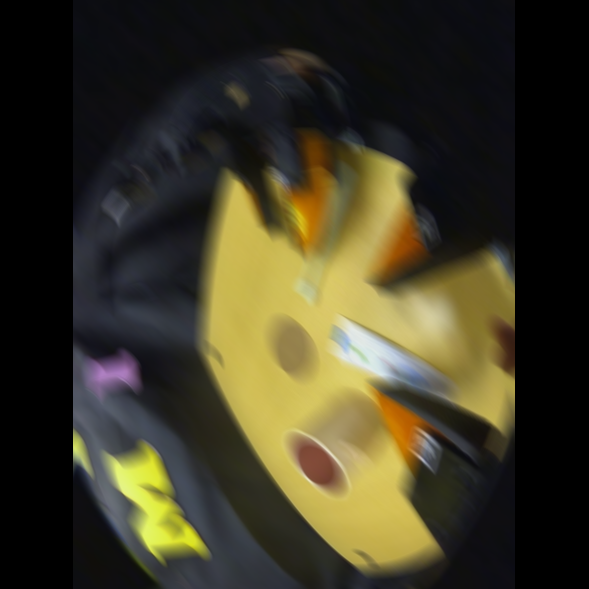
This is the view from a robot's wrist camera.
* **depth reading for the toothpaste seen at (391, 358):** 160 mm
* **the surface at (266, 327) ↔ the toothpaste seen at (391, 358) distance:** 241 mm
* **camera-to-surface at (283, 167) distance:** 145 mm
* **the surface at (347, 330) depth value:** 201 mm
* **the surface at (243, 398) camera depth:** 440 mm
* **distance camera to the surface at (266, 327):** 338 mm
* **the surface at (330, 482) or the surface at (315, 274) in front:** The surface at (330, 482)
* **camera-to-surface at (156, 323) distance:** 545 mm
